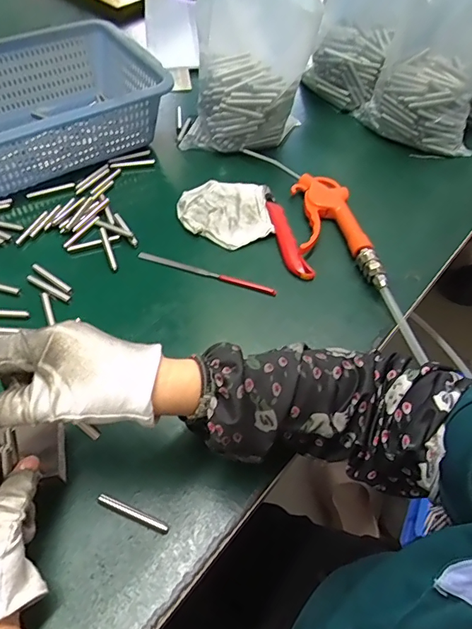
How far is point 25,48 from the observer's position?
2.067ft

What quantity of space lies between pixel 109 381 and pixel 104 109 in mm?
400

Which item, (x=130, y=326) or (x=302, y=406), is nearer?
(x=302, y=406)

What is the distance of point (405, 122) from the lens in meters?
0.634

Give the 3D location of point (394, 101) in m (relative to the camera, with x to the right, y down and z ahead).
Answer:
(0.219, -0.294, 0.625)

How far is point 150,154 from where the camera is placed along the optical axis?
25.33 inches

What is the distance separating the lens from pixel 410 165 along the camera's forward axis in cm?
67.6

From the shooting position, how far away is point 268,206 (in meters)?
0.563

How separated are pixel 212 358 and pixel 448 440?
159 millimetres

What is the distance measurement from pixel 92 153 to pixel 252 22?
266 mm

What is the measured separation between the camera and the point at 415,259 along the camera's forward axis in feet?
2.530

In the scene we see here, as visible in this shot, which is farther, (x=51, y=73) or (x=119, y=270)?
(x=51, y=73)

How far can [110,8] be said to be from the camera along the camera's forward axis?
0.906 m

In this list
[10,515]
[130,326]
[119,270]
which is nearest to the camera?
[10,515]

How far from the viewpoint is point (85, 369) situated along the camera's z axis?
0.267 meters

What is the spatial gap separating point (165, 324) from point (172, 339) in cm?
1.8

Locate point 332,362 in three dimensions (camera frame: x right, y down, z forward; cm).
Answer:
(7.1, 3.5, 33.6)

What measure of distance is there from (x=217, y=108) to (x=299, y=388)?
423mm

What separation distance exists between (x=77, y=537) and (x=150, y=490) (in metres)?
0.062

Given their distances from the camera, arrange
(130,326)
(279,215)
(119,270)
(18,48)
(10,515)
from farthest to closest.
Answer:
(18,48) → (279,215) → (119,270) → (130,326) → (10,515)

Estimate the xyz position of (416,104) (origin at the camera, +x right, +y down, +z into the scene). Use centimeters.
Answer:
(24.5, -28.5, 61.5)

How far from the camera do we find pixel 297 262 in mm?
504
